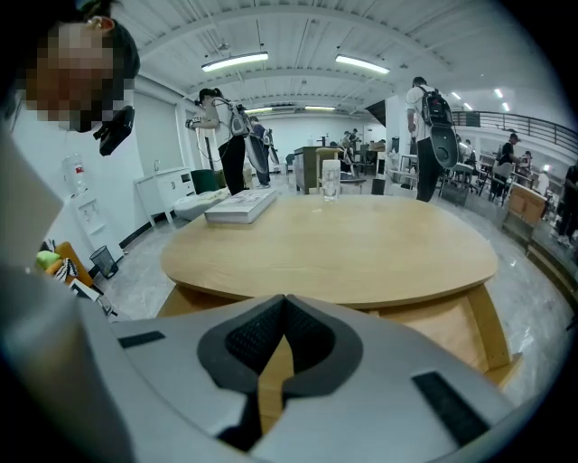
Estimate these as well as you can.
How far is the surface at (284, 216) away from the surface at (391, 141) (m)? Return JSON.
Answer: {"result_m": 5.08}
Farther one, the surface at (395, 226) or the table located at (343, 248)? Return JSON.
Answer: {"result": "surface at (395, 226)"}
